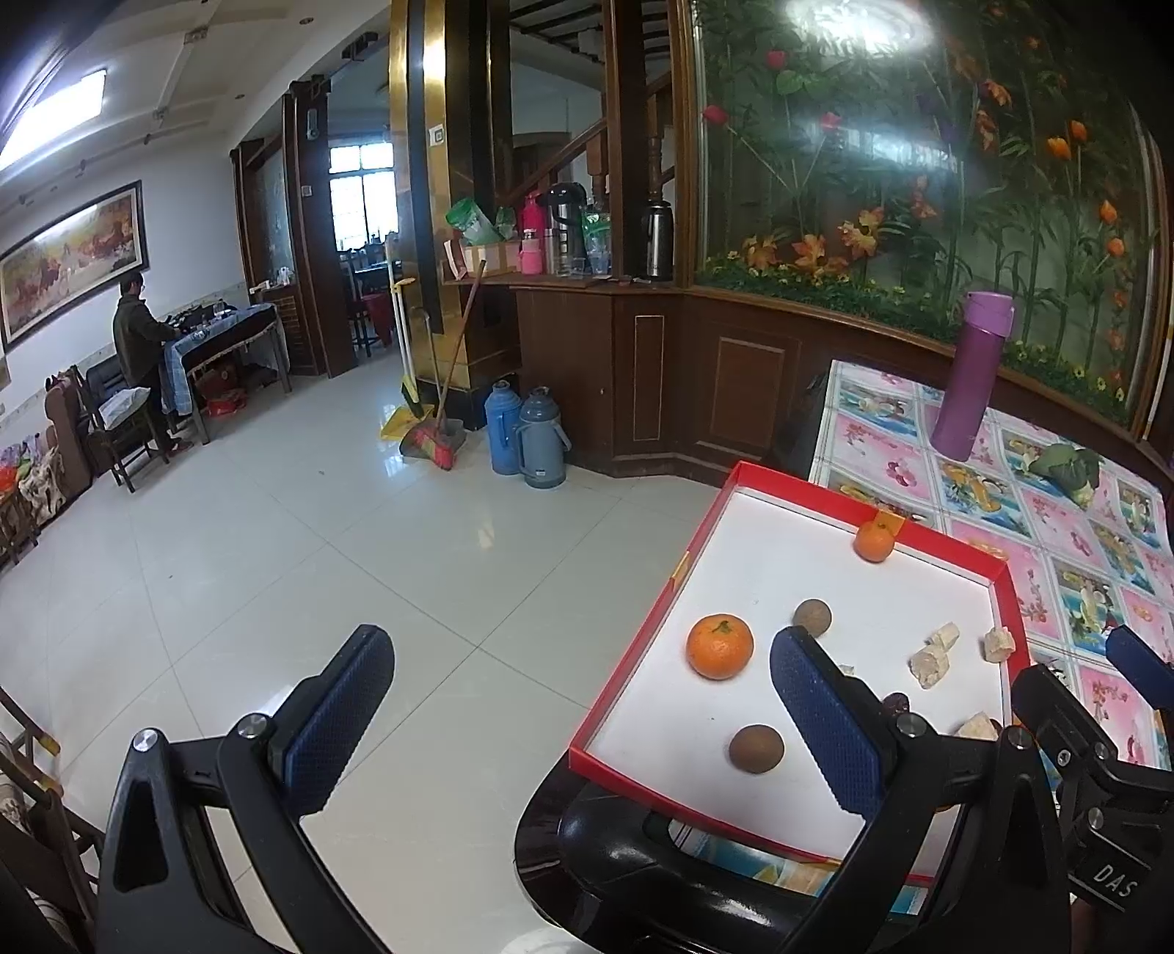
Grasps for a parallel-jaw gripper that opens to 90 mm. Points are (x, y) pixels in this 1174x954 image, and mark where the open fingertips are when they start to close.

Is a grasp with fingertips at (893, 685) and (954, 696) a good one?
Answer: No

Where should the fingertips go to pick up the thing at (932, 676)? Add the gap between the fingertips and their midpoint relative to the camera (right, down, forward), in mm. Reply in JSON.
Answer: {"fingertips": [[893, 663], [952, 678]], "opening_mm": 51, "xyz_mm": [213, 109, 207]}

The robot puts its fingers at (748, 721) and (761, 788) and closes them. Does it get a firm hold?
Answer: Yes

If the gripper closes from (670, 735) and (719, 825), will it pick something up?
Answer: No

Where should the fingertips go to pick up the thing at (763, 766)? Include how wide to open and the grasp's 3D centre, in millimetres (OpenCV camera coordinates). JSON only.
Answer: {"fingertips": [[748, 716], [756, 793]], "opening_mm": 43, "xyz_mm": [82, 124, 183]}

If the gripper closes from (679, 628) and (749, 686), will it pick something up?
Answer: Yes

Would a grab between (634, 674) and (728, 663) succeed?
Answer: No

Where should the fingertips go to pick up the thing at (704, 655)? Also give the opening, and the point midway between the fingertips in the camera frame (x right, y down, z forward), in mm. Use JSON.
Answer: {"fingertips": [[668, 636], [762, 675]], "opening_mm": 57, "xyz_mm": [72, 86, 227]}

